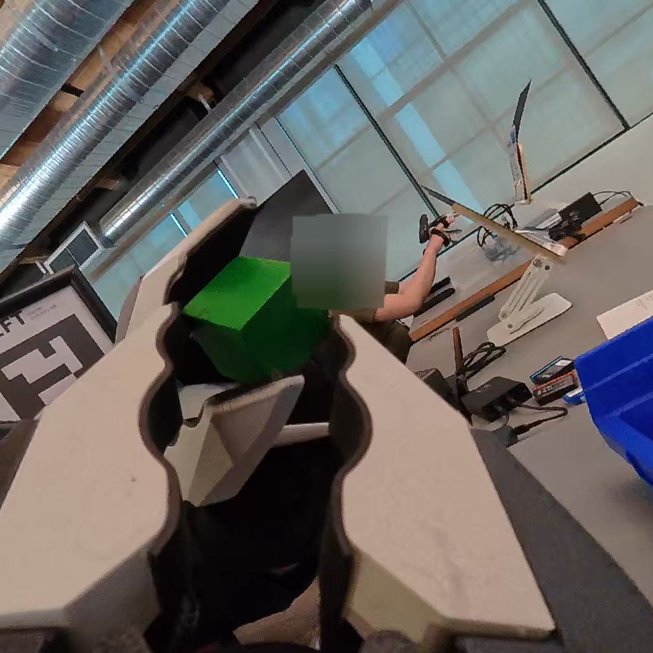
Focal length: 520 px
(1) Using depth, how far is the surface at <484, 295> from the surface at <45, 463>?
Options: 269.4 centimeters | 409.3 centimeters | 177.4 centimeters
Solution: 177.4 centimeters
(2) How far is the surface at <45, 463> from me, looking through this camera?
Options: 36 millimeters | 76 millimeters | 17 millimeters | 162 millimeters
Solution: 76 millimeters
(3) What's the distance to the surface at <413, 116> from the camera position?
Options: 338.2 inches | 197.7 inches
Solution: 197.7 inches
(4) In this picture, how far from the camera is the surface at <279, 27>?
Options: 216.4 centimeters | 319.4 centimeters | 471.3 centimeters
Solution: 471.3 centimeters
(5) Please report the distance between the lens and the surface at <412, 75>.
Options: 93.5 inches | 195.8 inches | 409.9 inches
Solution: 195.8 inches
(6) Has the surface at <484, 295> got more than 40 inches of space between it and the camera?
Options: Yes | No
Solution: Yes
